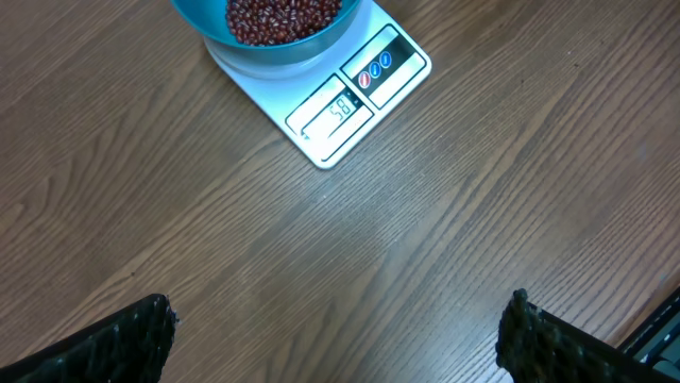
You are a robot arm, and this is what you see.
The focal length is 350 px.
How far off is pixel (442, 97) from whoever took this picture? 346 millimeters
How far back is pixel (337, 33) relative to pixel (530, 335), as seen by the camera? 194 millimeters
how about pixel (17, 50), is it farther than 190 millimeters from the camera yes
